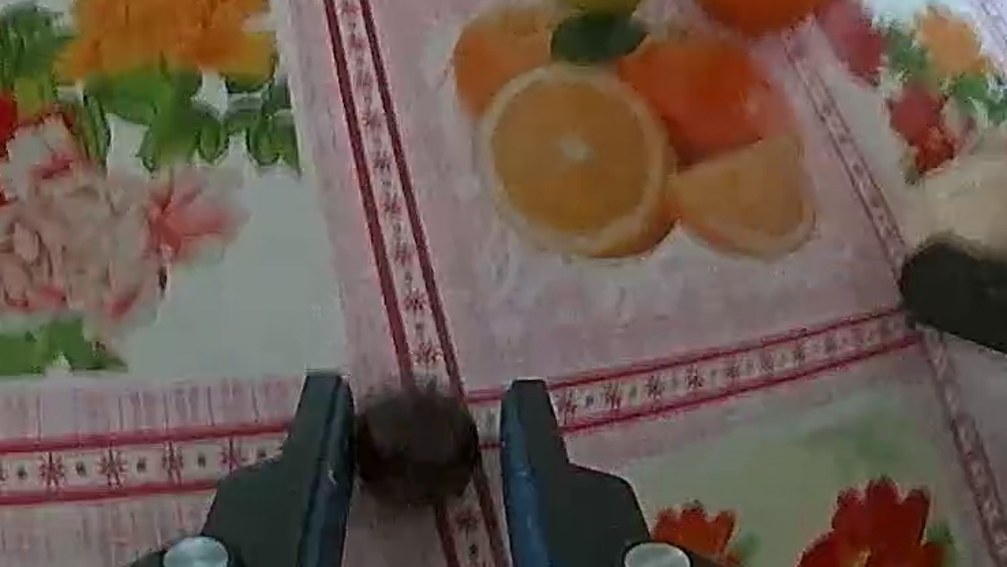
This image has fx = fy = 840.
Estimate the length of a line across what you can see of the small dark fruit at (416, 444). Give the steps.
Physical size ≈ 2.0 cm
Edges: (412, 383), (421, 507)
Size in pixels = √((421 − 412)² + (507 − 383)²) = 124 px
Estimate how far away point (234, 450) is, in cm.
12.1
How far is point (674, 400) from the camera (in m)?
0.145
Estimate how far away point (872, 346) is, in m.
0.164
